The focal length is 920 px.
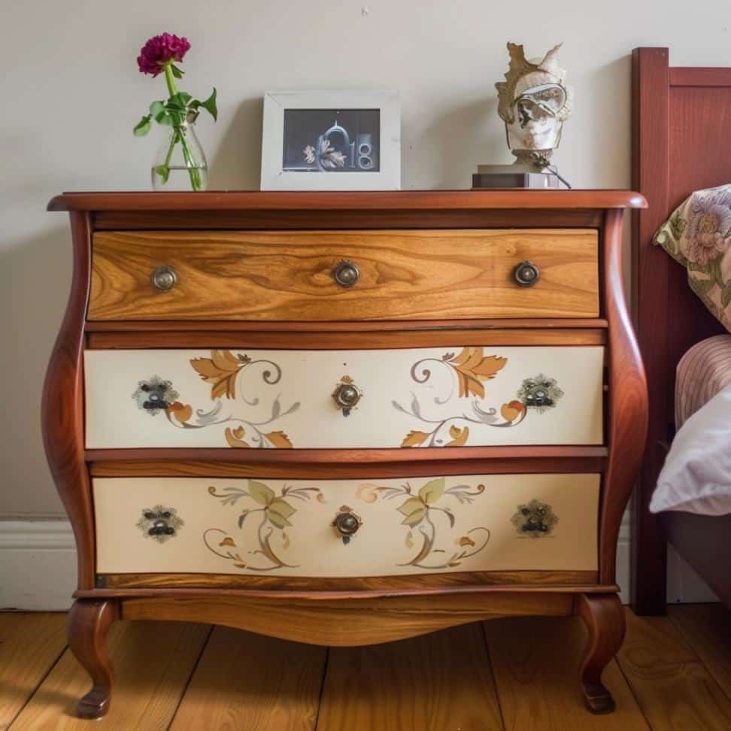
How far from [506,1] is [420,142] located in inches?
12.1

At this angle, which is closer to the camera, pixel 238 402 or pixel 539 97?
pixel 238 402

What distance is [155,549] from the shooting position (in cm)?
139

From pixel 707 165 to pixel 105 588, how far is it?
1.32 m

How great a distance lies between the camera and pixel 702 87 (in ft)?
5.67

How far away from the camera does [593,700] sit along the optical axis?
1441 millimetres

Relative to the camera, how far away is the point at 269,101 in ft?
5.64

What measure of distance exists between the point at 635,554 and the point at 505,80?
955mm

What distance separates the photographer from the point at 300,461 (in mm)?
1335

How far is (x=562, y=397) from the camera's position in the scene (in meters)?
1.35

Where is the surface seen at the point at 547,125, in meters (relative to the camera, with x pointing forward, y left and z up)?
(1.60, -0.32, 0.42)

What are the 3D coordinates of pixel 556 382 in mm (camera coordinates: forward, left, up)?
(1342, -280, -25)

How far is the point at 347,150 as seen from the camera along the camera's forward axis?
67.5 inches

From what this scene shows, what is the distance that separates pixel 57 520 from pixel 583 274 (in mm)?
1161

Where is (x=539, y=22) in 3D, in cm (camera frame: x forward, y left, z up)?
(174, -33, 65)

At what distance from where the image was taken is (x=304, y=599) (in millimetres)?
1367

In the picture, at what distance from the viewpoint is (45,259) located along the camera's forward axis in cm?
180

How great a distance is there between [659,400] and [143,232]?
103cm

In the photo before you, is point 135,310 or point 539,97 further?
point 539,97

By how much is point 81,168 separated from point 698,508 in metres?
1.29

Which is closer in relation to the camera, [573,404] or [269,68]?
[573,404]
